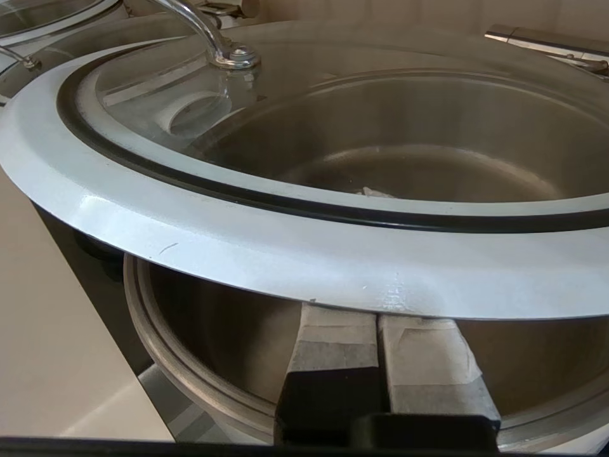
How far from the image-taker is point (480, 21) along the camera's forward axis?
1.295ft

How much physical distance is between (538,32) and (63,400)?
1.537 feet

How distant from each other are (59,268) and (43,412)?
163 mm

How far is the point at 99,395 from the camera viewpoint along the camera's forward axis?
1.008ft

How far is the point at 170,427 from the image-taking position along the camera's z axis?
27.8 centimetres

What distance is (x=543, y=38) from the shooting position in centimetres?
30.9

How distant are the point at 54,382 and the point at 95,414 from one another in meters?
0.054

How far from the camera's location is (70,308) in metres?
0.381

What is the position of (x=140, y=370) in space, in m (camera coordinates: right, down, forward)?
(-0.123, 0.107, 0.316)

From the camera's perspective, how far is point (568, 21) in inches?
13.01

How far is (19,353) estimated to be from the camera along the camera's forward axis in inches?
13.90

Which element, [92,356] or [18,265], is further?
[18,265]

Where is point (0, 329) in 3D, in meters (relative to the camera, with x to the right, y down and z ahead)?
(-0.266, 0.089, 0.378)

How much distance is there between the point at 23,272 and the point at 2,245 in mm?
69

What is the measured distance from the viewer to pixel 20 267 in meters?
0.440
